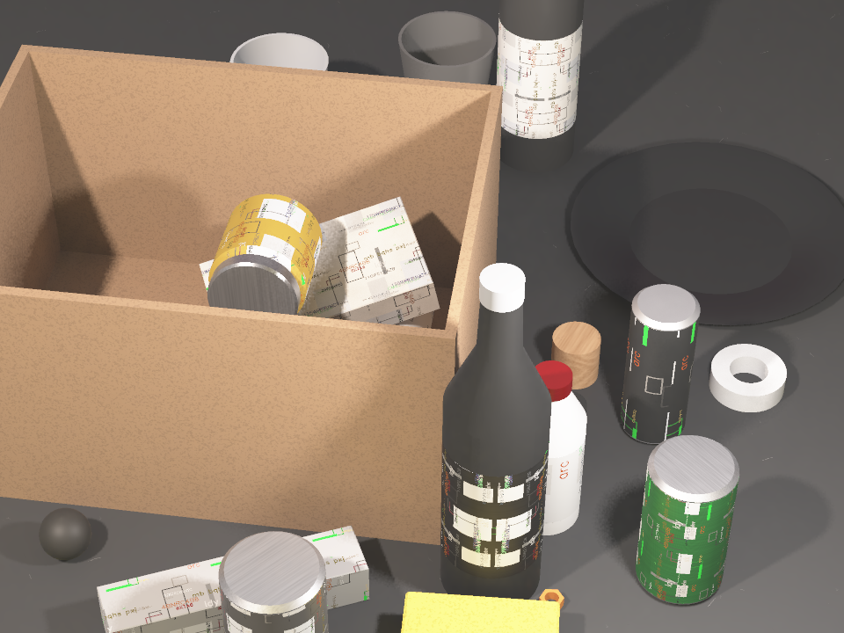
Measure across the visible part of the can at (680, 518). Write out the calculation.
Physical size: about 6.5 cm
Endpoints: (642, 514), (731, 525)
Size in the image = sqrt((731 - 642)^2 + (525 - 514)^2) = 90 px
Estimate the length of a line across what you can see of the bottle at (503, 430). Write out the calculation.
Physical size: about 7.4 cm
Endpoints: (442, 427), (548, 433)
Size in the image = sqrt((548 - 442)^2 + (433 - 427)^2) = 106 px
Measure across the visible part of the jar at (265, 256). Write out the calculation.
Physical size: about 7.5 cm
Endpoints: (220, 242), (313, 271)
Size in the image = sqrt((313 - 220)^2 + (271 - 242)^2) = 97 px
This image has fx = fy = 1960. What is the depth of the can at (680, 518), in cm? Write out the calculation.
Distance = focal length * physical size / size in the image = 1960 * 6.5 / 90 = 141.6 cm
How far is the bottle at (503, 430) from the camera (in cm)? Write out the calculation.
Distance = focal length * physical size / size in the image = 1960 * 7.4 / 106 = 136.8 cm
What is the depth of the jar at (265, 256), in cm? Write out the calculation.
Distance = focal length * physical size / size in the image = 1960 * 7.5 / 97 = 151.5 cm
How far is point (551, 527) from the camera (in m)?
1.516
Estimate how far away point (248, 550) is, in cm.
136.6
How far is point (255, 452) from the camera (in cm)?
147.2
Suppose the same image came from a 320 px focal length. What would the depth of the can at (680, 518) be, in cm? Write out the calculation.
Distance = focal length * physical size / size in the image = 320 * 6.5 / 90 = 23.1 cm
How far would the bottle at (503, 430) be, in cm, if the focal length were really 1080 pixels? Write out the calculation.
Distance = focal length * physical size / size in the image = 1080 * 7.4 / 106 = 75.4 cm
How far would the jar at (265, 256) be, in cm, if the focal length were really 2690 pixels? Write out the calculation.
Distance = focal length * physical size / size in the image = 2690 * 7.5 / 97 = 208.0 cm
